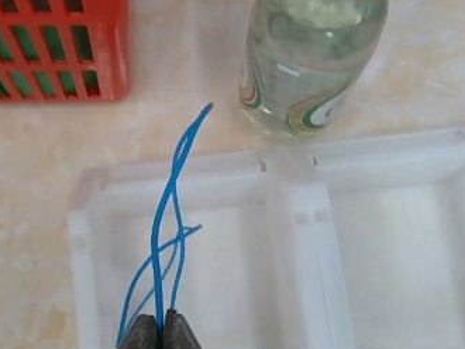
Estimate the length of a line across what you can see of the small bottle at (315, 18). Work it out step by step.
Real size: about 6.1 cm
Edge pixels: (253, 9), (381, 29)
Size in the image = sqrt((381 - 253)^2 + (29 - 9)^2) = 130 px
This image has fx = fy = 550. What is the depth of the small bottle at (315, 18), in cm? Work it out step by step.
Distance from the camera = focal length * real size / size in the image = 550 * 6.1 / 130 = 25.8 cm
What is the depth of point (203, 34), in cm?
38.3
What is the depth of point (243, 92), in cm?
33.5
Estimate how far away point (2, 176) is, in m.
0.366
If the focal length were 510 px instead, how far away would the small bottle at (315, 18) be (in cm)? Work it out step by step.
Distance from the camera = focal length * real size / size in the image = 510 * 6.1 / 130 = 23.9 cm
